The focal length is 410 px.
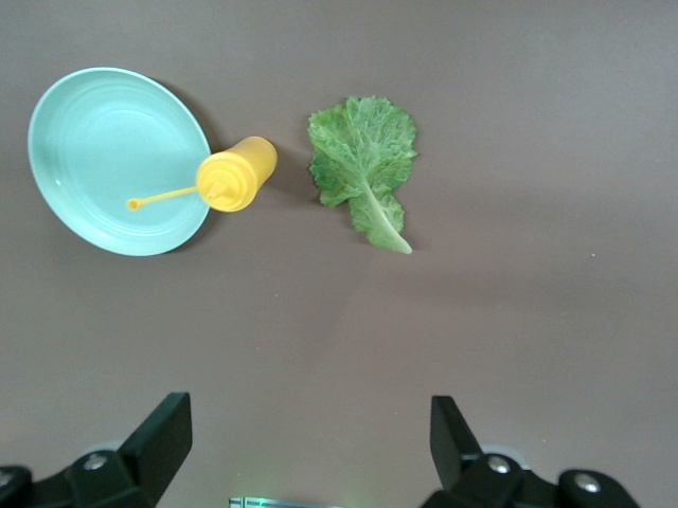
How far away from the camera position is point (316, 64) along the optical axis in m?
0.414

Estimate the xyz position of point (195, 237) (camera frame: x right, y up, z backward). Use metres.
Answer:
(-0.173, 0.022, -0.486)

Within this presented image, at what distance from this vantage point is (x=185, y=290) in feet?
1.675

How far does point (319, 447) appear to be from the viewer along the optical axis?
591 mm

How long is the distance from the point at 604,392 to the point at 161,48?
674 mm

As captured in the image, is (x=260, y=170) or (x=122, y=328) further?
(x=122, y=328)

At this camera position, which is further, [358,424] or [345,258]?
[358,424]

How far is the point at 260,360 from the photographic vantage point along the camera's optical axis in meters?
0.543

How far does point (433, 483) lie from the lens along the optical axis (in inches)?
23.89

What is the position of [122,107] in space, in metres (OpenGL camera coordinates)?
(-0.231, 0.156, -0.428)

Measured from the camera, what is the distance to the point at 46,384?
1.874ft

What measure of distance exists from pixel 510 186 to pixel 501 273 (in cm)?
10.4

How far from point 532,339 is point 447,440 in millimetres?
447

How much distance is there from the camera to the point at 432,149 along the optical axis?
439 mm

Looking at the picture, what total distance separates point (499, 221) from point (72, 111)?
478 mm

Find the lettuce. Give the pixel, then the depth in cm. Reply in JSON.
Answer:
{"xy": [363, 159], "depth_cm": 42.6}

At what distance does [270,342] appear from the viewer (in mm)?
532

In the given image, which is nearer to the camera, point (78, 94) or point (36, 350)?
point (78, 94)
